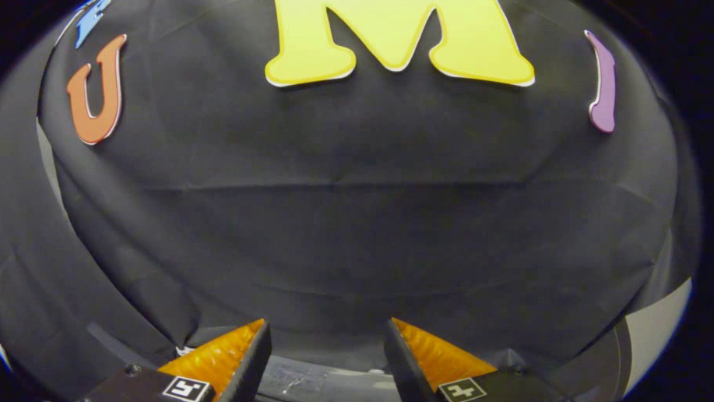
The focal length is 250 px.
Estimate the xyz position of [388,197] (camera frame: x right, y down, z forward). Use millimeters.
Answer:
(51, -7, 397)

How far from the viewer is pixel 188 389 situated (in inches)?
1.80

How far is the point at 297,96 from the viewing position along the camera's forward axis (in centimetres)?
31.9

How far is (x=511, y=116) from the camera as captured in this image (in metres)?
0.303

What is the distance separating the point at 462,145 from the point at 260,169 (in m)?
0.316

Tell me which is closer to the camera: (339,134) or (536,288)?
(339,134)

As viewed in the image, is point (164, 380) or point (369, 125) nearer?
point (164, 380)

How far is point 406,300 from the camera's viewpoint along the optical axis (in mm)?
534

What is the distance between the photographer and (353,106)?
0.323 meters

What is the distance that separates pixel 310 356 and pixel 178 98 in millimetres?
968

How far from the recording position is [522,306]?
0.533 m

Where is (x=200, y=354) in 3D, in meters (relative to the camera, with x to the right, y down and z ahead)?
(-0.072, 0.081, 0.077)

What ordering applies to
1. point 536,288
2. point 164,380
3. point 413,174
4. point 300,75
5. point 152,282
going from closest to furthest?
point 164,380
point 300,75
point 413,174
point 536,288
point 152,282

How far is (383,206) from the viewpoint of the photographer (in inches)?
16.03

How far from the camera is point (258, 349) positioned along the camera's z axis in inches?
3.88

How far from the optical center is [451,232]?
0.425 meters

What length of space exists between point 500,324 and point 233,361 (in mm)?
778

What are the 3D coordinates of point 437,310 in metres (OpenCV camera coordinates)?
(0.209, 0.307, 0.551)

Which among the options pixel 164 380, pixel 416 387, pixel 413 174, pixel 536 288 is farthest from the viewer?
pixel 536 288

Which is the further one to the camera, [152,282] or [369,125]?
[152,282]

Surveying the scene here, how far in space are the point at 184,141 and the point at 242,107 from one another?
0.143m

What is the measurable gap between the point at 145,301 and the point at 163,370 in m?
0.932

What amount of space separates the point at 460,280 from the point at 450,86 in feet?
1.430
